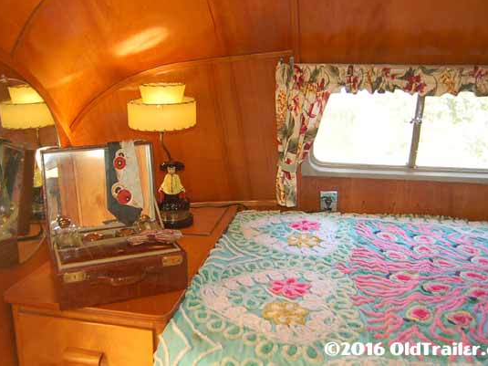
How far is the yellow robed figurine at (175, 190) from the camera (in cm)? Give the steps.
Edges: (167, 161), (179, 228)
Real size ~ 35.1 cm
Apparent size = sqrt((179 - 167)**2 + (228 - 161)**2) = 68 px
Focal length ~ 460 px
Distance = focal length * real size / apparent size = 460 * 35.1 / 68 = 237.4 cm
